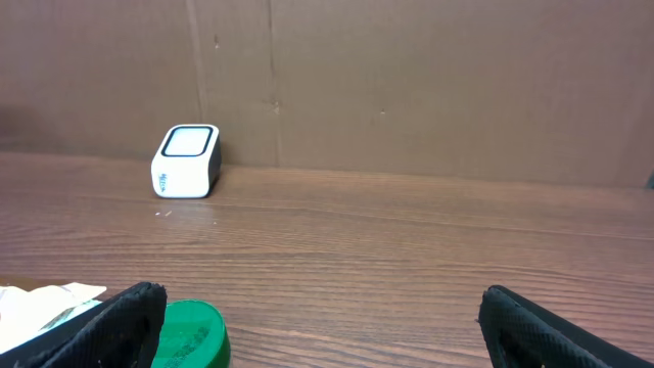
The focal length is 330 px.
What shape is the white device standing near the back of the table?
A rounded box
distance from camera to pixel (x=283, y=212)?
19.7 in
How far is it from pixel (x=190, y=71) over to pixel (x=644, y=220)?
30.2 in
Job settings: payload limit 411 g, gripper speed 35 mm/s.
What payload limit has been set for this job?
411 g
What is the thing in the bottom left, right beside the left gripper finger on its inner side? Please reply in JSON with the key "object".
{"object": "green round container"}
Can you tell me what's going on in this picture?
A gripper's two dark fingers reach over a brown wood-grain surface with a small white device near the back, and a green round object and some white crumpled material at the lower left.
Checking: how far is the white scanner located at (x=186, y=161) from my camera right now?
20.4 in
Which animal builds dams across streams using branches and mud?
The beaver
